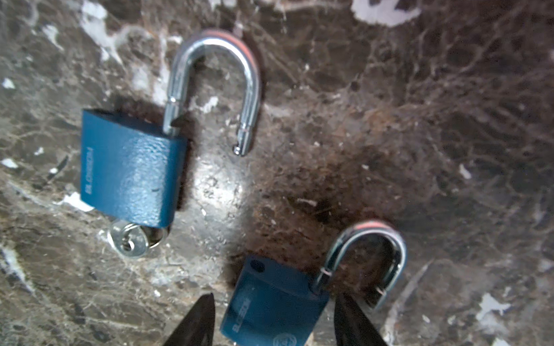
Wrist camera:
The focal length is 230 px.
I want to know how far the silver key @ (129, 239) is from the camera. I need it in cm.
9.5

I want to know how far the surface at (290, 75) is from the camera. I need it in cm.
8.1

I want to know how far the surface at (107, 337) is from the camera. I need it in cm.
12.2

I want to know how far the surface at (464, 275) is from the camera. I need it in cm.
9.3

I want to know how far the surface at (246, 191) is from the camera. I need it in cm.
9.3

I want to know how far the surface at (373, 174) is from the camera. I need it in cm.
8.7

